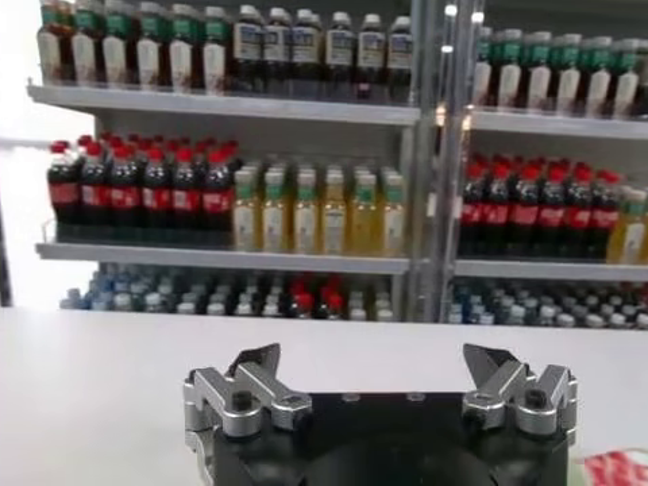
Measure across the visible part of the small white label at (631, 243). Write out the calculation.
Actual size ≈ 10.6 cm
Endpoints: (628, 263), (636, 223)
Size in the image = sqrt((636 - 628)^2 + (263 - 223)^2) = 41 px
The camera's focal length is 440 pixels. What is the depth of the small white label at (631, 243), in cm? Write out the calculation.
Distance from the camera = focal length * actual size / size in the image = 440 * 10.6 / 41 = 113.8 cm
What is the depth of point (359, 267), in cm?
109.4
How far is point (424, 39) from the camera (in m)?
1.027
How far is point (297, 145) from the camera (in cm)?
135.5
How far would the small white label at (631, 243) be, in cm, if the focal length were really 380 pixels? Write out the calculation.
Distance from the camera = focal length * actual size / size in the image = 380 * 10.6 / 41 = 98.2 cm
